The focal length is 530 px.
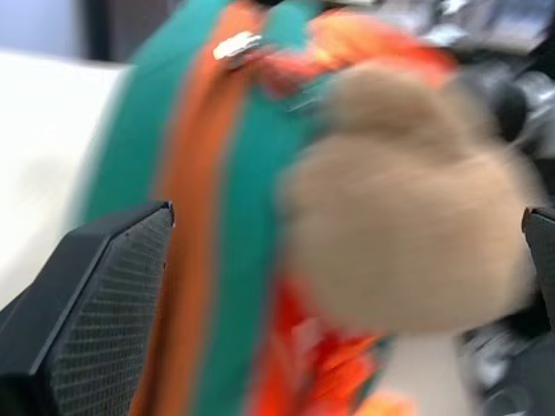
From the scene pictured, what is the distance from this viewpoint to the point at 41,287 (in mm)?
70

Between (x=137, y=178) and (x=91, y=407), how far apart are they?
10.3cm

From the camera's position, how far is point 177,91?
16.7 cm

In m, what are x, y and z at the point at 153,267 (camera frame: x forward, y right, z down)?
(0.096, -0.022, 0.011)

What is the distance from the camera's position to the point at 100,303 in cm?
7.2

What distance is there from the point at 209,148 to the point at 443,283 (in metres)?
0.081

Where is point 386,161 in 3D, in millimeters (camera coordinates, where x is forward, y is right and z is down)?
(153, 32, -14)

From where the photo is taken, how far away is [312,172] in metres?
0.158

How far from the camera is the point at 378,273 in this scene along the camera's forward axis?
0.151 meters

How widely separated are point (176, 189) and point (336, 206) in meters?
0.049

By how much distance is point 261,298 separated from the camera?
0.543ft

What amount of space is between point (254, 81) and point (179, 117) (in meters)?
0.029

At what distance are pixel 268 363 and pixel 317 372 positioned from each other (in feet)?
0.152

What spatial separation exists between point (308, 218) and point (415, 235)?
0.032 meters

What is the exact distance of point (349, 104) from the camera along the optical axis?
0.529ft

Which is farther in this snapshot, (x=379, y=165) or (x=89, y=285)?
(x=379, y=165)

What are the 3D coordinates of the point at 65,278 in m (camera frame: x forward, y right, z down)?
(0.071, -0.028, 0.009)

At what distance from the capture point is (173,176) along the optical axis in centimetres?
16.2

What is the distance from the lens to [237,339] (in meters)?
0.166

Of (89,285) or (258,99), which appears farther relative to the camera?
(258,99)
